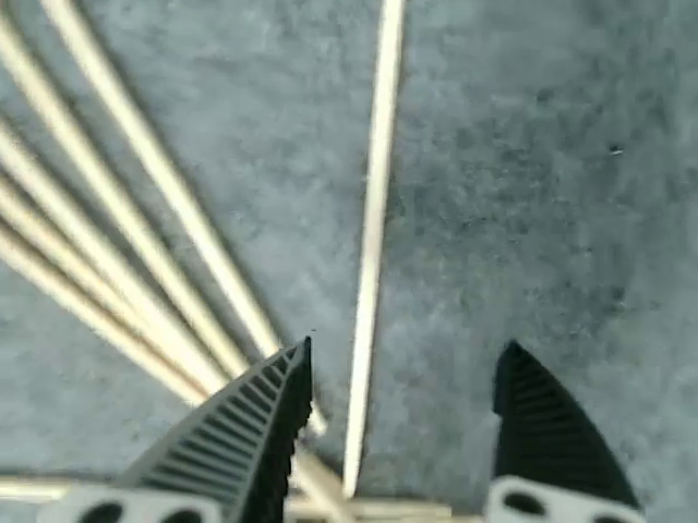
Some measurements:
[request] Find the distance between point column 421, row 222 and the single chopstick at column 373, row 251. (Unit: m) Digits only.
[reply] 0.019
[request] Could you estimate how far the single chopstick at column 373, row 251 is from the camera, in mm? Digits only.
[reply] 166
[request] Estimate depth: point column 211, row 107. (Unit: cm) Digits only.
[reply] 15.2
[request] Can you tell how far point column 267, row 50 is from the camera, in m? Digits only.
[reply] 0.149
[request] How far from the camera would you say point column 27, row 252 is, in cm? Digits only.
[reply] 16.4
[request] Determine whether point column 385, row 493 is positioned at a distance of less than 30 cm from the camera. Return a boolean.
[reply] true
